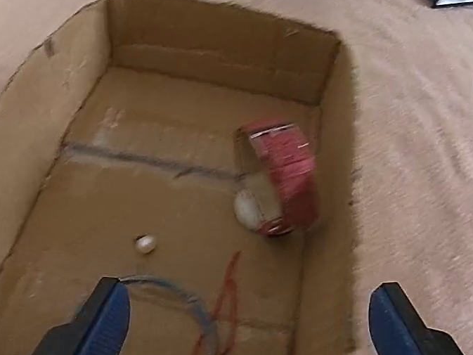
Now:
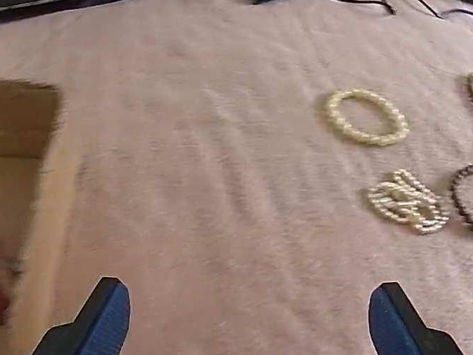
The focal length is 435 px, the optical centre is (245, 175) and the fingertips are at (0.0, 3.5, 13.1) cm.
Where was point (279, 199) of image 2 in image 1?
out of view
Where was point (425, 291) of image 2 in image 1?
out of view
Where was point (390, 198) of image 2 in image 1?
out of view
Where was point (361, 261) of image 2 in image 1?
out of view
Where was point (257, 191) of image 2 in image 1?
[468, 159]
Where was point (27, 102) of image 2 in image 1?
[300, 42]
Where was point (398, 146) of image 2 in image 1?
out of view
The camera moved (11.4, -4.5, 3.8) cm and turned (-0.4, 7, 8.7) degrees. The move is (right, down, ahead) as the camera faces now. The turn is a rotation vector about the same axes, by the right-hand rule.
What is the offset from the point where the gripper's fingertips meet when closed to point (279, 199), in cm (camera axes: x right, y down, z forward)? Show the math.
Match in image 1: out of view, so can't triangulate
Depth by eye ≈ 26.2 cm
Right of the camera = (x − centre x) × depth ÷ focal length = (279 − 245) × 26.2 ÷ 435 = 2.0 cm
Down from the camera = (y − centre y) × depth ÷ focal length = (199 − 175) × 26.2 ÷ 435 = 1.4 cm
Offset = (right, down, depth) − fingertips = (2.0, 1.4, 26.2) − (0.0, 3.5, 13.1) = (2.0, -2.1, 13.1) cm
Is that point where the fingertips would close? no
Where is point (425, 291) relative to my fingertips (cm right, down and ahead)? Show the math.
Match in image 1: out of view, so can't triangulate
Depth by eye ≈ 23.0 cm
Right of the camera ≈ 10.4 cm
Down from the camera ≈ 6.7 cm
Offset = (right, down, depth) − fingertips = (10.4, 6.7, 23.0) − (0.0, 3.5, 13.1) = (10.4, 3.2, 9.9) cm
Is that point where the fingertips would close? no
